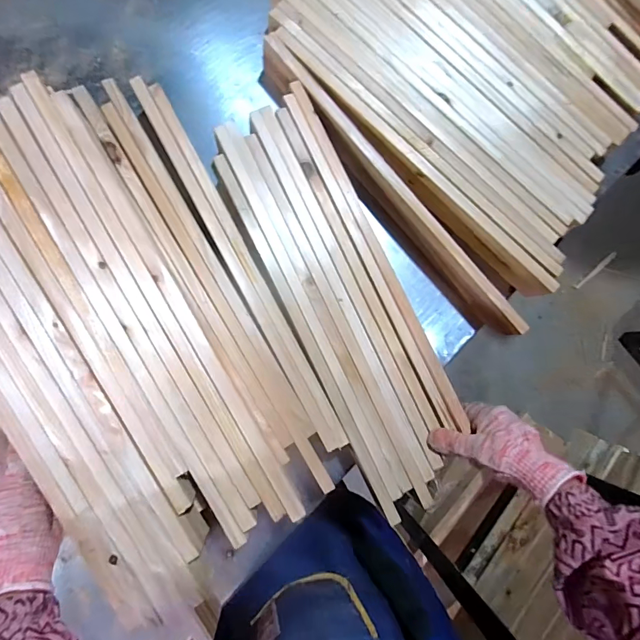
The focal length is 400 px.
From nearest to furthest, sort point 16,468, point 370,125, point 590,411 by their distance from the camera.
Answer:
point 16,468, point 370,125, point 590,411

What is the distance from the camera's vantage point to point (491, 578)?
30.56 inches

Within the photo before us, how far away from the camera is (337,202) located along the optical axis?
1.629ft

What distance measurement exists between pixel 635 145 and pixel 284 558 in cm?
81.4

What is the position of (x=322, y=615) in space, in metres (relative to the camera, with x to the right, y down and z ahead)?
(0.003, 0.338, 0.457)

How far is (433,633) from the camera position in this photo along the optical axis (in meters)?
0.41

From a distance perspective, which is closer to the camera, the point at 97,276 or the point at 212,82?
the point at 97,276

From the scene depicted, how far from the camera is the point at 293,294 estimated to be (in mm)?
481

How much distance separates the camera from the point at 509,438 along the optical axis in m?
0.44

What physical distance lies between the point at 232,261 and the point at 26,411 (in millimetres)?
255

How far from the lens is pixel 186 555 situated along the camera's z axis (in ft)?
1.27

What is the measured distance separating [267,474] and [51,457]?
20.4cm

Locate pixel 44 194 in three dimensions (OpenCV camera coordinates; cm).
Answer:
(-27.7, -12.6, 40.1)

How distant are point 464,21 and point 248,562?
0.76 meters

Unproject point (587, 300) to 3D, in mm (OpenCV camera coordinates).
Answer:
(903, -65, 1348)

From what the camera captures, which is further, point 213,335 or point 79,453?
point 213,335

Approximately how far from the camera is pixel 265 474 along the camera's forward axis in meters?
0.40

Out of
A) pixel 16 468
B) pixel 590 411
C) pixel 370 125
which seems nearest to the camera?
pixel 16 468

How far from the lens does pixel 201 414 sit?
0.40 m

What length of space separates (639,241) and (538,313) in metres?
0.42

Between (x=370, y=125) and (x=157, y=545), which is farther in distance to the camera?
(x=370, y=125)

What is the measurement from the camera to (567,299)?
133.6cm

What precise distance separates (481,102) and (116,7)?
0.51 m
